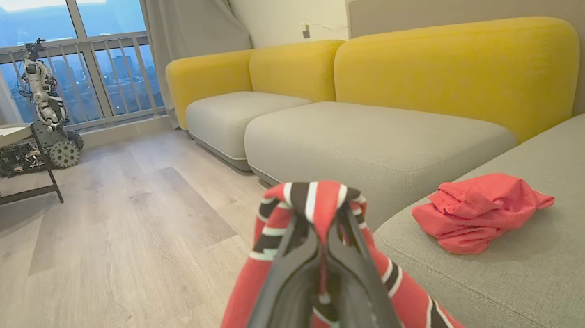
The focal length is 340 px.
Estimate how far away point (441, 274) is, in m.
0.51
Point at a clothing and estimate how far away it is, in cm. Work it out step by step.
Position in the image: (481, 206)
Opposite edges: (433, 236), (521, 179)
Apparent span = √((521 - 433)² + (236 - 179)²) = 105 px
Actual span ≈ 15.4 cm
Depth = focal length × actual span / apparent span = 340 × 15.4 / 105 = 49.9 cm
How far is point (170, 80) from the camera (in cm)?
278.6
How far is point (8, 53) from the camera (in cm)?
276.2
